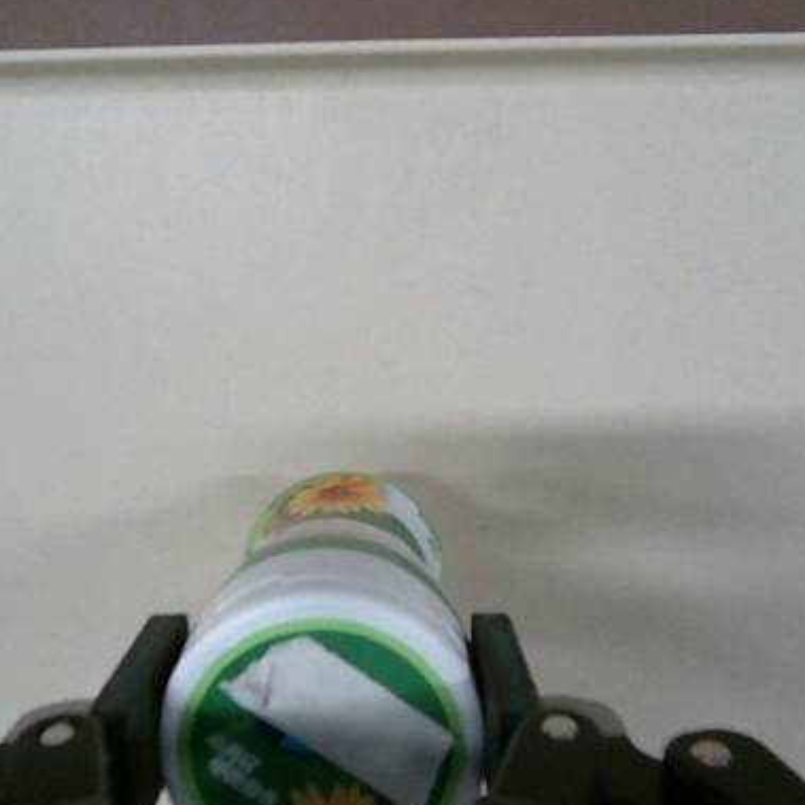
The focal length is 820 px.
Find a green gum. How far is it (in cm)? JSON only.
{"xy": [323, 701], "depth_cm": 12.7}
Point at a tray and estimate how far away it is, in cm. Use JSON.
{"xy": [714, 234], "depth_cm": 23.8}
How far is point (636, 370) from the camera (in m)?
0.24
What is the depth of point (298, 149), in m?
0.24
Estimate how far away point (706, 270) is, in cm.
23.9
